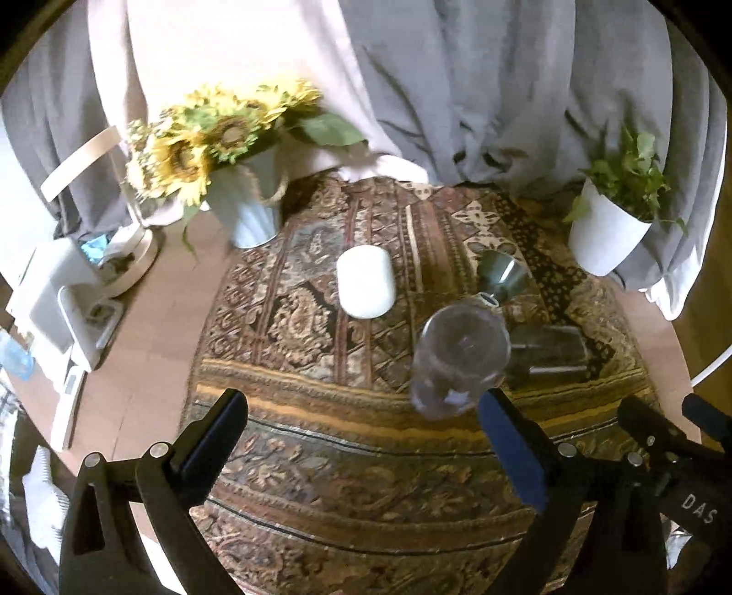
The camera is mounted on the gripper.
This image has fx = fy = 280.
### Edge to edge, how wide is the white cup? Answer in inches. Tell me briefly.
Somewhere near 2.5 inches.

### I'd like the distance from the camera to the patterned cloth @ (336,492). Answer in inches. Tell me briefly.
It's roughly 8.9 inches from the lens.

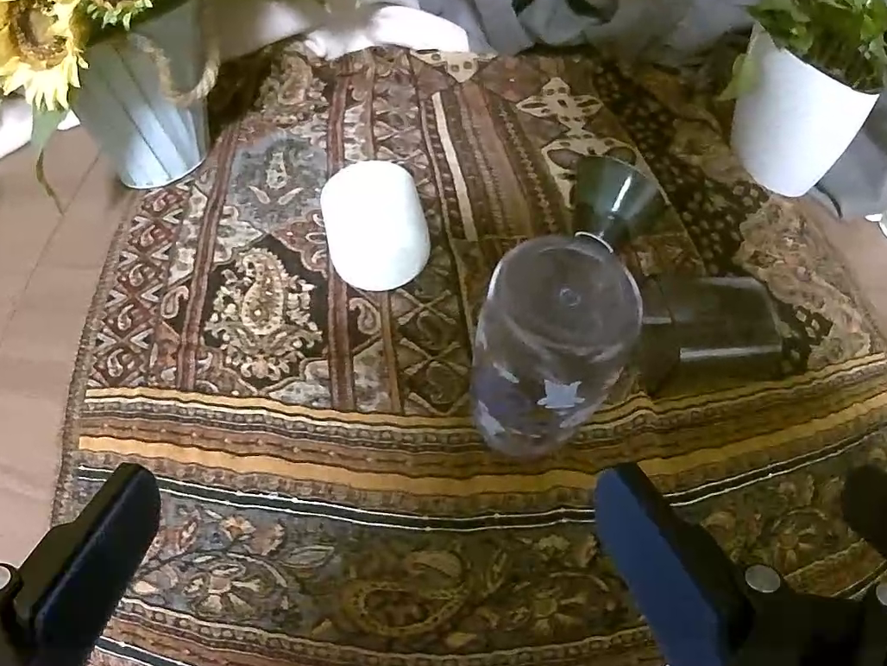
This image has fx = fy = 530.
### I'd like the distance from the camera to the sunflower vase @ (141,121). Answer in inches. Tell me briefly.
It's roughly 15.1 inches from the lens.

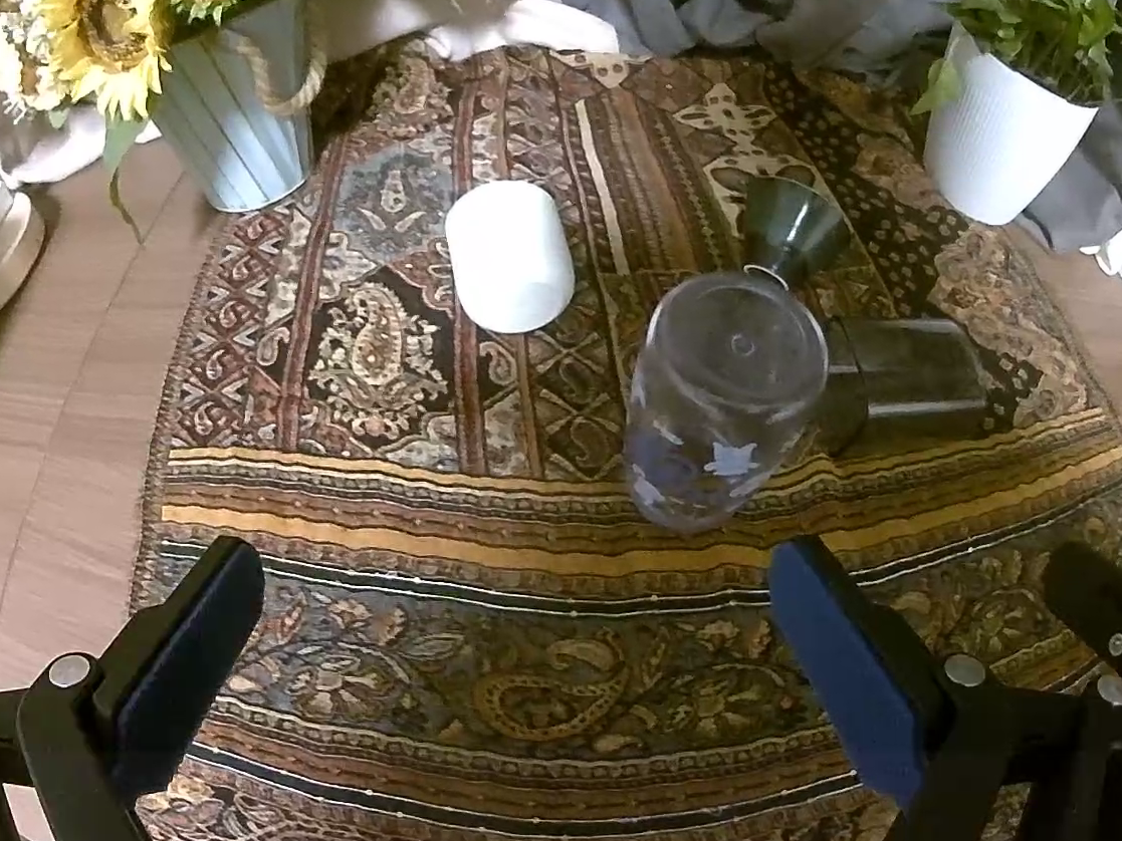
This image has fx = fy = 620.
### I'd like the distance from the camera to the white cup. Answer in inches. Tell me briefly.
It's roughly 12.8 inches from the lens.

